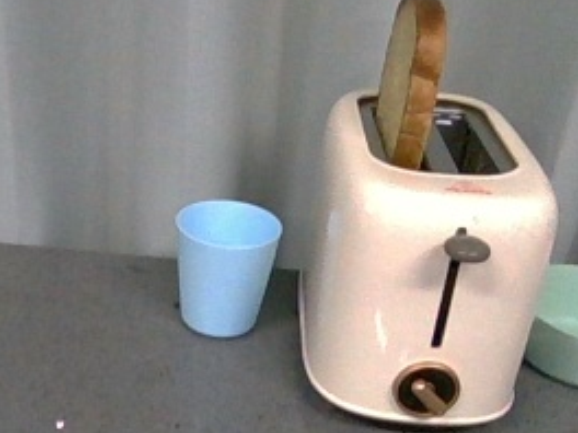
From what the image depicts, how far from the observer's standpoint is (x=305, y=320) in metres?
0.620

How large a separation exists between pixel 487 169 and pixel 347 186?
0.348 feet

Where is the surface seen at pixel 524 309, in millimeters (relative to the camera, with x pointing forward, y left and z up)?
(539, -136, -56)

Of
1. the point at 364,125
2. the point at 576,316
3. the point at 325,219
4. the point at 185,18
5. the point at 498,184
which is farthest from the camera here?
the point at 576,316

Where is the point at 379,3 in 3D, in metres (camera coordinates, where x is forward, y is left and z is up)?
(0.678, -0.063, 0.153)

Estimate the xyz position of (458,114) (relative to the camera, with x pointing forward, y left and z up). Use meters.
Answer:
(0.680, -0.120, 0.072)

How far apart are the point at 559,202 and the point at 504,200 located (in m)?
0.252

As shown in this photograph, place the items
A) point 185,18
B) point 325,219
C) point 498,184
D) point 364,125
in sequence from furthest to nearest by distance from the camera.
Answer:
point 185,18 > point 364,125 > point 325,219 > point 498,184

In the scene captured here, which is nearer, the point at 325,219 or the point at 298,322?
the point at 325,219

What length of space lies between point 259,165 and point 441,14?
230 mm

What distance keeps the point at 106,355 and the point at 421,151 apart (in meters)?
0.253

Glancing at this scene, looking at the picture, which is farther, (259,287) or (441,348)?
(259,287)

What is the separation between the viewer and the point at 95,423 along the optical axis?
53.6 centimetres

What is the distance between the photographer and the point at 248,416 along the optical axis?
0.563 meters

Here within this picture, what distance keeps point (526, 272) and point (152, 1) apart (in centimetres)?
34.6

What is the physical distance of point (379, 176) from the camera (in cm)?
53.0

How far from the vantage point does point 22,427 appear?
1.711 feet

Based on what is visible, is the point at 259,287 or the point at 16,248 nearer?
the point at 259,287

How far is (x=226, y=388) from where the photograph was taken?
1.938ft

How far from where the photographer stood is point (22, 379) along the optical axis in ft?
1.865

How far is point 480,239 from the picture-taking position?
1.663 feet

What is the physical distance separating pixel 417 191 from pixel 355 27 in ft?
0.710

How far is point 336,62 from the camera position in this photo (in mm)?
704
